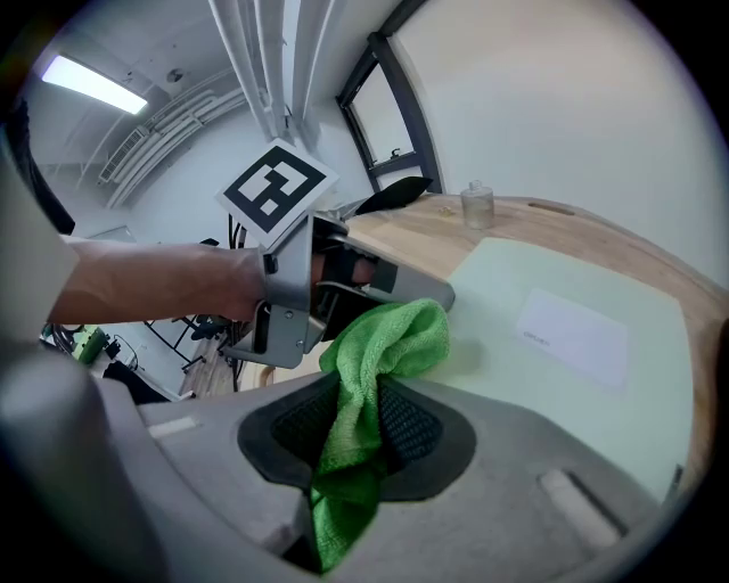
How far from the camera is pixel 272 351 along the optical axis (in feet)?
0.386

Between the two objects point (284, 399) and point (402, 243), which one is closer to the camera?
point (284, 399)

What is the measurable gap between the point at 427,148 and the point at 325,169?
1.159m

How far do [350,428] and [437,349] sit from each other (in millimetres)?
77

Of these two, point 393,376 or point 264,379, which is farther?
point 264,379

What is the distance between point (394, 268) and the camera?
0.373 ft

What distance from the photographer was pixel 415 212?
52.0cm

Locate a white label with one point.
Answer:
(571, 335)

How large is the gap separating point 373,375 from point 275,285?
0.082 metres

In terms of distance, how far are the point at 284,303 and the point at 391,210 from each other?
646 millimetres

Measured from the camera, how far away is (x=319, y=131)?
137.5 cm

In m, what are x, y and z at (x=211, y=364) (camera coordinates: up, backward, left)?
(-0.914, -1.572, 1.794)

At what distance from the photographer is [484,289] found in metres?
0.132

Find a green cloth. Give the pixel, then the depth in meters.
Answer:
(382, 353), 0.100 meters

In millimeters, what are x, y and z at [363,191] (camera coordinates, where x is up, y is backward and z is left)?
(1050, -1718, -30)

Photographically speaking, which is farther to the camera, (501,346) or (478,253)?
(478,253)

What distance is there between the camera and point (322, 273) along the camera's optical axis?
0.407 ft

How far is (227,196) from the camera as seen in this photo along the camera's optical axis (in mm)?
102

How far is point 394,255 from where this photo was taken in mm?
354
